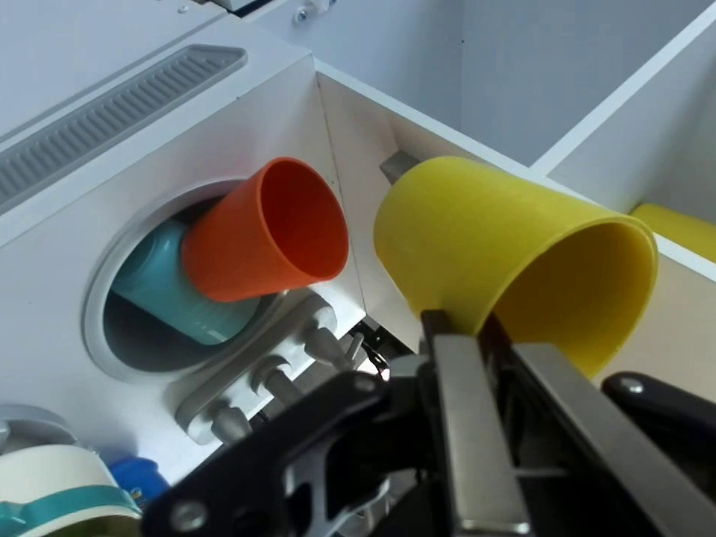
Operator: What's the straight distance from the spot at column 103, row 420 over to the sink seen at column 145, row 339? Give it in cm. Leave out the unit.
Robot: 6.3
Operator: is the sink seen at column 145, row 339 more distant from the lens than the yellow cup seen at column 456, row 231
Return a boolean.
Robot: true
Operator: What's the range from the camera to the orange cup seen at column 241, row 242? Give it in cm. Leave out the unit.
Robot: 29.9
